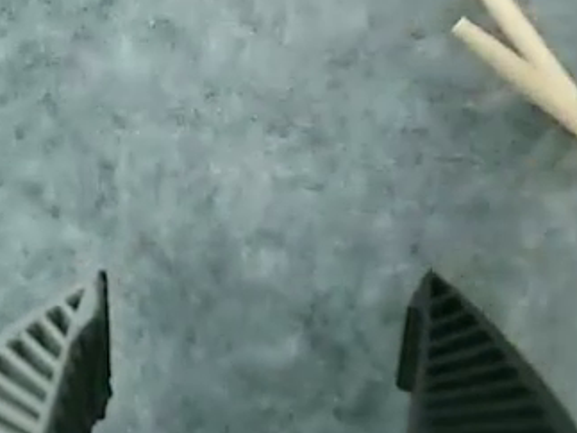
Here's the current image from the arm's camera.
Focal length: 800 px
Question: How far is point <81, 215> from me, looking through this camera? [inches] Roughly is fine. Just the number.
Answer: 6

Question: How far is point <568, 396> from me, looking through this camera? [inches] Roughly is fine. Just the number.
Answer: 6

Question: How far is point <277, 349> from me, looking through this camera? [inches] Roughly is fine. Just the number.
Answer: 6

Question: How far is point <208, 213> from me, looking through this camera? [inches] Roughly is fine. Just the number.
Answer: 6

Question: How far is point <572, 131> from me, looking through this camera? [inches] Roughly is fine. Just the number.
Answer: 6

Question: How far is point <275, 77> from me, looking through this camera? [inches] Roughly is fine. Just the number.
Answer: 6

